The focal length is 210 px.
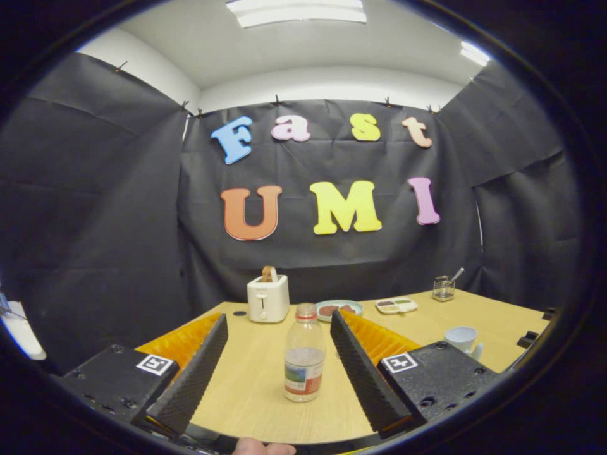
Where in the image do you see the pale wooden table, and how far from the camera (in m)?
(253, 385), 0.296 m

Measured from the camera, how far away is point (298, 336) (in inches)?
10.01

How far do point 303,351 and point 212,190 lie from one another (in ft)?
3.462

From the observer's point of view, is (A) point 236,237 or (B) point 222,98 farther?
(B) point 222,98

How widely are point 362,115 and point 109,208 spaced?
5.199 ft

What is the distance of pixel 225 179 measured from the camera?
108.1 cm

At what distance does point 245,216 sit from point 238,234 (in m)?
0.109

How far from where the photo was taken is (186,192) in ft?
3.349

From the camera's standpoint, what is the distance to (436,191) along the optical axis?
105.6cm

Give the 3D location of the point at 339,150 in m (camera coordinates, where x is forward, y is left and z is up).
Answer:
(1.121, -0.222, 0.516)

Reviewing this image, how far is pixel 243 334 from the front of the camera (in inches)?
21.26

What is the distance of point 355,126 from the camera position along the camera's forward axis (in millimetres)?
1158

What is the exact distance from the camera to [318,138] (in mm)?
1134

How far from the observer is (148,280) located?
741 millimetres

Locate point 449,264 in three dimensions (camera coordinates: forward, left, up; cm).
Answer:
(97.9, -87.5, -23.2)

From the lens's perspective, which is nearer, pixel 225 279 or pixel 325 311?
pixel 325 311

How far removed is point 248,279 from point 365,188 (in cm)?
81.3
